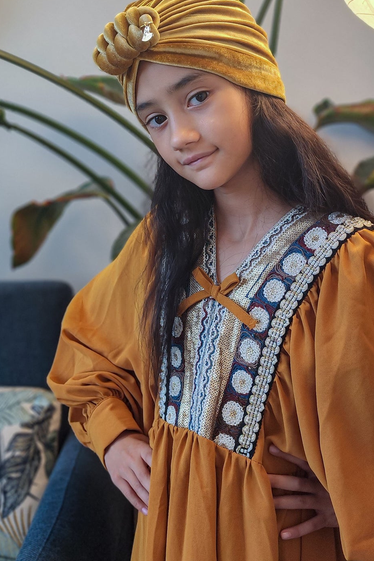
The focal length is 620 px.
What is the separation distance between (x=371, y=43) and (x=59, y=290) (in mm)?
982

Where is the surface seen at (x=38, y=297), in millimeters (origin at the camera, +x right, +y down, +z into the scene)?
(-358, 40, 1495)

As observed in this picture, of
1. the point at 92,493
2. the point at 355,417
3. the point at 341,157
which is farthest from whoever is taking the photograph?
the point at 341,157

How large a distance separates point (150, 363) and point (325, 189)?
0.35 metres

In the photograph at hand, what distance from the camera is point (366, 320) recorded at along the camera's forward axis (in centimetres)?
72

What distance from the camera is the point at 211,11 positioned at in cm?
75

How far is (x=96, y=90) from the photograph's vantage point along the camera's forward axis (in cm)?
132

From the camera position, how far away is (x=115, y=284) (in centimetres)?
100

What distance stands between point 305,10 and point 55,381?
1.08m

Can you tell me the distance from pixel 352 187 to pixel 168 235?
0.27 meters

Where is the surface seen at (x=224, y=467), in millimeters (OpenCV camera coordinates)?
(47, 235, 801)

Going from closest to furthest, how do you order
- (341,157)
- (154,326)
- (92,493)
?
(154,326) < (92,493) < (341,157)

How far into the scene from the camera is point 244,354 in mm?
791

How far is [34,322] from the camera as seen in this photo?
1.48m

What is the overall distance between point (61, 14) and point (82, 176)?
42 cm

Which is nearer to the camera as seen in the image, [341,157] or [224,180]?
[224,180]

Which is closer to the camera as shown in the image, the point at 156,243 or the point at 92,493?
the point at 156,243

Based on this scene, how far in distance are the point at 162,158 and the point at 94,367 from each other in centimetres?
36

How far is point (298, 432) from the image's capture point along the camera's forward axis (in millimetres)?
792

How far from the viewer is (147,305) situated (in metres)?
0.90

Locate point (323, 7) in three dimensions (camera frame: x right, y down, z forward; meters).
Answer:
(0.34, -0.67, 1.50)

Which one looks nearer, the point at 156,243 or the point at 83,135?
the point at 156,243

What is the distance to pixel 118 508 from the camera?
1.28 metres
